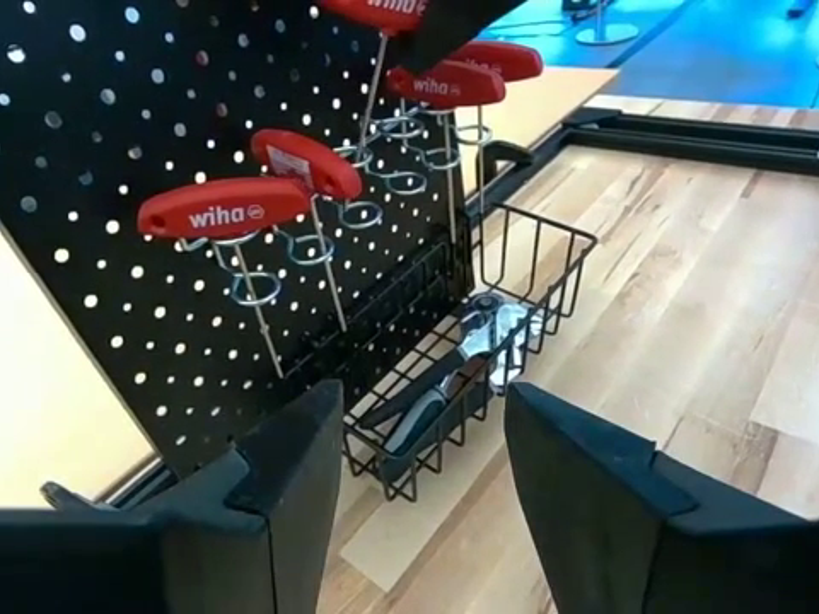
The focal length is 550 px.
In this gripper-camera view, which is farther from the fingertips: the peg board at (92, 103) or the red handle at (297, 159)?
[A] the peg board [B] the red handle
A
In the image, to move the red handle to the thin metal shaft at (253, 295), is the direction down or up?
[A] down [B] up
A
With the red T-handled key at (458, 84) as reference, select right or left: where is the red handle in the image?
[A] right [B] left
B
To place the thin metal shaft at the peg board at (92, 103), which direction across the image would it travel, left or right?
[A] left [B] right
A
